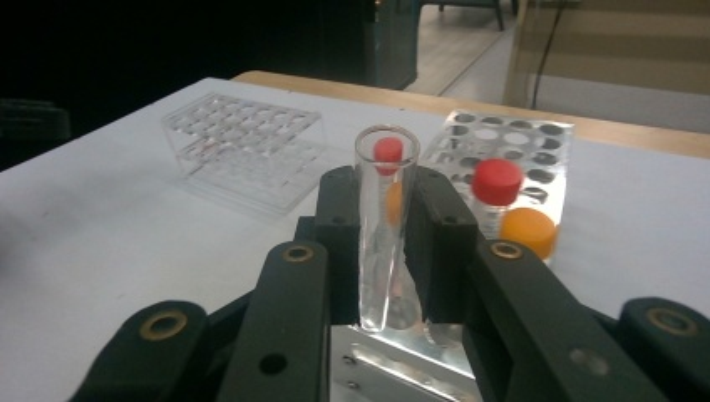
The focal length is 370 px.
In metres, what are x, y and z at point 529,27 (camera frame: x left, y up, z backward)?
(-0.665, 0.657, -1.372)

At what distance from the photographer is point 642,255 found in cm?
28.3

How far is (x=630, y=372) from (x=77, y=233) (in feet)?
1.45

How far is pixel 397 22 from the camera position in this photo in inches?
71.64

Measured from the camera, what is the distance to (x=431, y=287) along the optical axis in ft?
0.27

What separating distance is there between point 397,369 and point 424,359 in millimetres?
24

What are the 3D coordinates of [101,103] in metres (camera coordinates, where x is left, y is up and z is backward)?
(0.627, 0.242, -0.895)

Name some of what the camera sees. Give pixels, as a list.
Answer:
- uncapped clear test tube [385,226]

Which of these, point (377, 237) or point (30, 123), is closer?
point (377, 237)

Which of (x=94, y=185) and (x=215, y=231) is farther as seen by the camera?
(x=94, y=185)

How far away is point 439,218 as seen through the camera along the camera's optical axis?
0.08 meters

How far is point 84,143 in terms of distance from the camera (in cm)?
51.7

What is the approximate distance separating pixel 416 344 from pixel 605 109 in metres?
2.19

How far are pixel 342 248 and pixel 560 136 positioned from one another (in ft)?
0.90

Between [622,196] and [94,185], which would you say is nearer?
[622,196]

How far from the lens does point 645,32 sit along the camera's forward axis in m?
1.20

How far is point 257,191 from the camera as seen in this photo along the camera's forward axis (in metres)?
0.37

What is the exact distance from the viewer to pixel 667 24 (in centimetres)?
115.6
